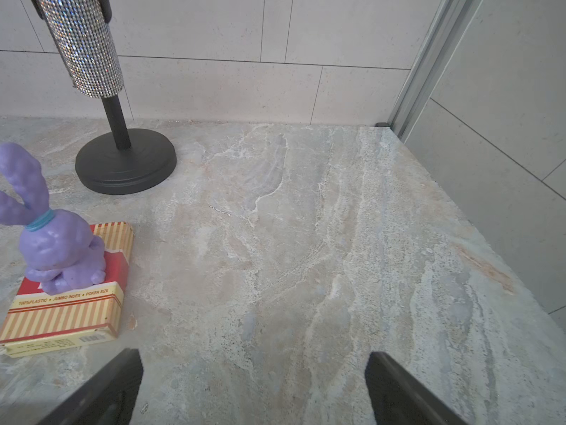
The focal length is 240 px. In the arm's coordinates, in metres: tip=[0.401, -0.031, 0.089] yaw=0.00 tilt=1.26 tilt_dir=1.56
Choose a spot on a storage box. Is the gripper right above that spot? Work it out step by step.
Storage box: at (70, 319)
Spot straight below the gripper: (252, 400)
Offset right in the picture ~ -0.123 m
Offset up in the picture ~ 0.037 m
Picture right, in the arm's axes = (cos(yaw), sin(yaw)) = (cos(0.00), sin(0.00)) = (1.000, 0.000)
Picture up, in the arm's axes = (-sin(yaw), cos(yaw)) = (0.000, 1.000)
Move = offset right * picture right + offset up * picture up = -0.123 * (1.000, 0.000) + 0.037 * (0.000, 1.000) = (-0.123, 0.037) m
Target = tip + move = (0.401, -0.031) + (-0.123, 0.037) = (0.278, 0.006) m
Distance to move = sqrt((-0.123)**2 + 0.037**2) = 0.128 m
Lined up (within 0.02 m)? 0.128 >= 0.02, so no
